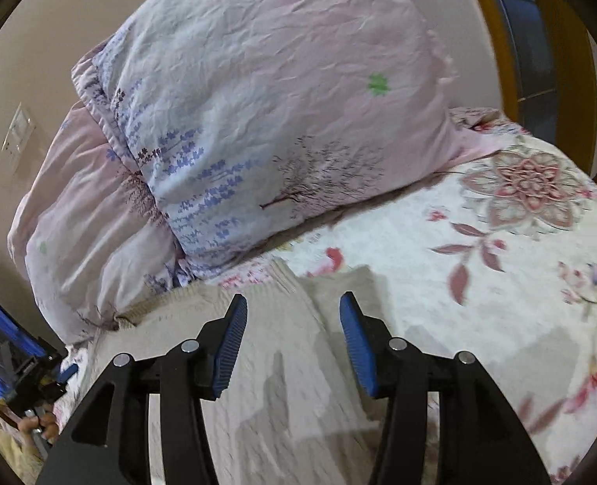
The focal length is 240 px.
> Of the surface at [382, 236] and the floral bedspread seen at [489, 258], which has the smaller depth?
The floral bedspread seen at [489, 258], by the look of it.
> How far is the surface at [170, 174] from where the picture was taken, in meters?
The depth is 0.242 meters.
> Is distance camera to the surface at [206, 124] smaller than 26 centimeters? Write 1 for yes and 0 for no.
1
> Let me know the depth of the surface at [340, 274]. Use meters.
0.198 meters, roughly.
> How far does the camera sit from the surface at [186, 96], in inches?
7.5 inches or so.
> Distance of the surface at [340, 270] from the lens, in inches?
Estimated at 9.2 inches.
